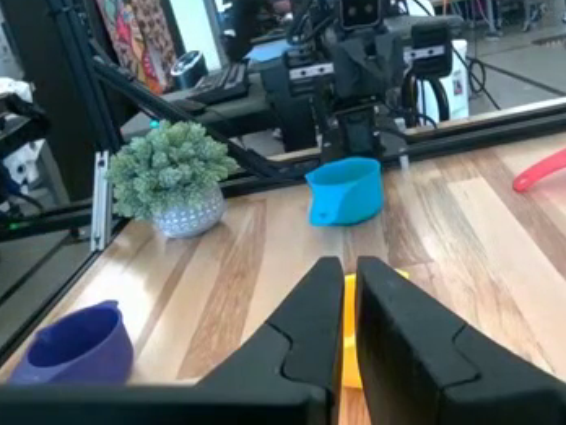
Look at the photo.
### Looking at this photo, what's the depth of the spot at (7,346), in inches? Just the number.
20.7

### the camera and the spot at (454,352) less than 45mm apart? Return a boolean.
False

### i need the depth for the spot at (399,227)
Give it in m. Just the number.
0.567

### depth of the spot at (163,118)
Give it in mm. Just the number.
765

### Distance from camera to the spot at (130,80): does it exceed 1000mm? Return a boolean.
False

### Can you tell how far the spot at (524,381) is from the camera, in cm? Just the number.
6.0

